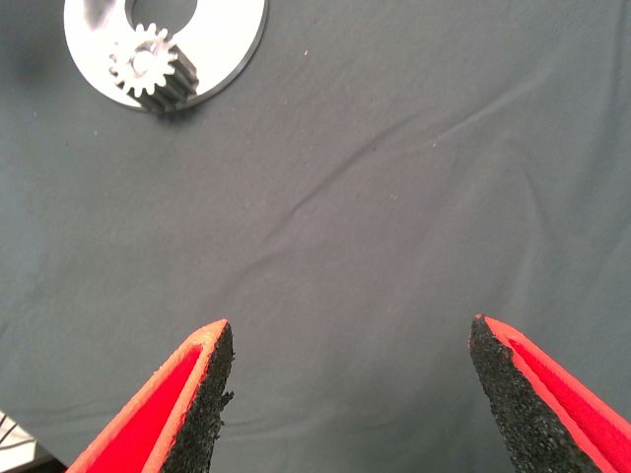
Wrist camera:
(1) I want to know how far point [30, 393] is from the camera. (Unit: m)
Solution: Roughly 0.241 m
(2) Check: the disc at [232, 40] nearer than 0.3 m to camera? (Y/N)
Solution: Y
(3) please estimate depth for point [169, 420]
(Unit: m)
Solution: Roughly 0.067 m
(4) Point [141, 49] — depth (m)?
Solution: Roughly 0.207 m
